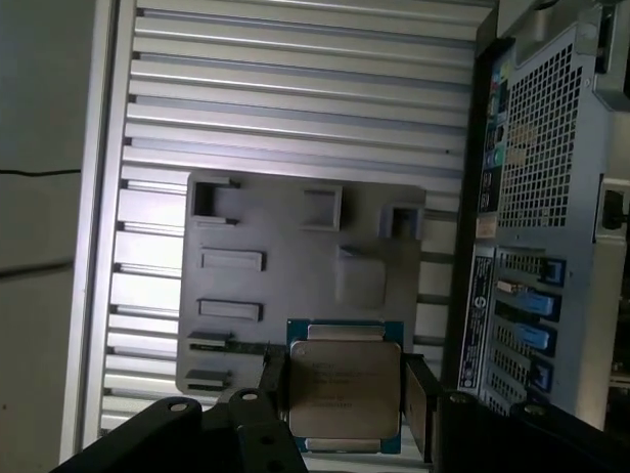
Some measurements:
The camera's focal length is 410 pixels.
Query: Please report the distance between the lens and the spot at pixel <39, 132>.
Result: 1221 millimeters
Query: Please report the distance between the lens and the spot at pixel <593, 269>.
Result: 205 millimeters
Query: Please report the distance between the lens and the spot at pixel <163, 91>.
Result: 376 millimeters
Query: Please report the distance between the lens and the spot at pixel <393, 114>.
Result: 374 millimeters
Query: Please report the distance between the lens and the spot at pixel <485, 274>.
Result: 358 millimeters
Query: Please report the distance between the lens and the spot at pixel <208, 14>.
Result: 374 millimeters
